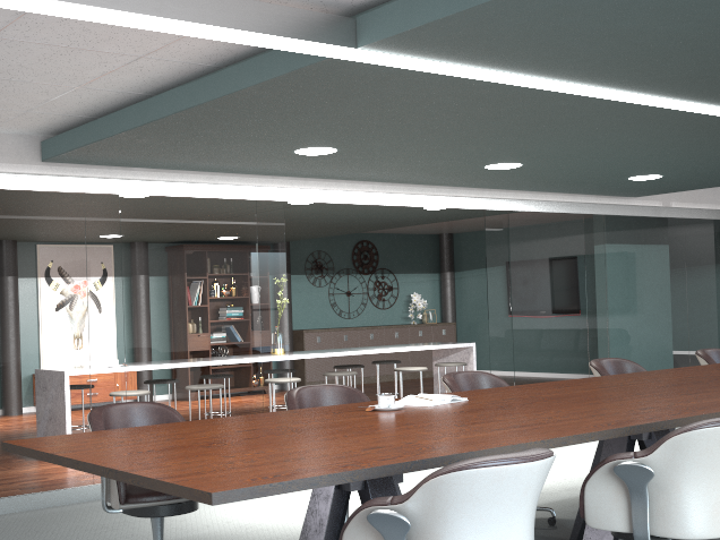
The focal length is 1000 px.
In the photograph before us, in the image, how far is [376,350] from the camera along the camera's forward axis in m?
9.73

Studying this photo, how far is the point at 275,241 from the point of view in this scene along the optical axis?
6976 millimetres

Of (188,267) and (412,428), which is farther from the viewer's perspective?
(188,267)

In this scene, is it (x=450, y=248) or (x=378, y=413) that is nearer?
(x=378, y=413)

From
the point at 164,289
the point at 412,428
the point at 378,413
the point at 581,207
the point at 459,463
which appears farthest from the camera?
the point at 581,207

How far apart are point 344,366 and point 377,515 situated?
7.93 meters

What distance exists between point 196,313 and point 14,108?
1991 millimetres

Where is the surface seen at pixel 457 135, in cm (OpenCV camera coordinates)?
(53, -73, 552)

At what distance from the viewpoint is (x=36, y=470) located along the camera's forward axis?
18.9ft

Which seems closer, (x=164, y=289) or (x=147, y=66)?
(x=147, y=66)

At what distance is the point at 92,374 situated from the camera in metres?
6.03

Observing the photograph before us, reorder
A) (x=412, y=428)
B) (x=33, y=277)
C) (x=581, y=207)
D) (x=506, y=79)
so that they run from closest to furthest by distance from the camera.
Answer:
(x=412, y=428), (x=506, y=79), (x=33, y=277), (x=581, y=207)

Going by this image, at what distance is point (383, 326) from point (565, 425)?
1141 cm

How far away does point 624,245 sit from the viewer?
950 cm

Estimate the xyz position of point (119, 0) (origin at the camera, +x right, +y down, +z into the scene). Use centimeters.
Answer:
(-72, -80, 298)

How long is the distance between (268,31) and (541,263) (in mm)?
5773

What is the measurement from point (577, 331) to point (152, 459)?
21.9 feet

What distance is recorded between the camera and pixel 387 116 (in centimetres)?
486

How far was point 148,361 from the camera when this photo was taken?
628 cm

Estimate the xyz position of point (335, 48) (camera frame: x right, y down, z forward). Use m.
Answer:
(-0.09, -0.77, 3.51)

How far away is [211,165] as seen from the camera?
6.24 m

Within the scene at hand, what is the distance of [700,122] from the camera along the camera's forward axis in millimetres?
5485

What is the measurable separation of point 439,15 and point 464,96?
126 cm
